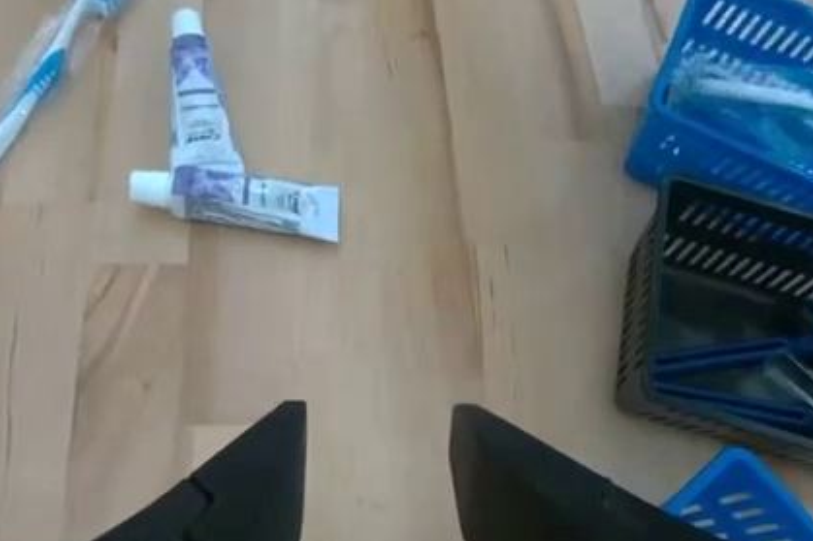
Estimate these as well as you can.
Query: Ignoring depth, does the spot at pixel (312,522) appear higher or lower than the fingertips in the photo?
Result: Lower
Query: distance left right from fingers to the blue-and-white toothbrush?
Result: Left: 5.5 inches
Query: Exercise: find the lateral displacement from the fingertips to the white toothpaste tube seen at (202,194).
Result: Left: 2.8 inches
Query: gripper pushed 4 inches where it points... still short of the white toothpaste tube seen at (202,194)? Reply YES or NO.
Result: YES
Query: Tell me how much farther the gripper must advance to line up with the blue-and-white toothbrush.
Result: Roughly 11.5 inches
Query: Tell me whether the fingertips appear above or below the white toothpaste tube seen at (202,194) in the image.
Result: Below
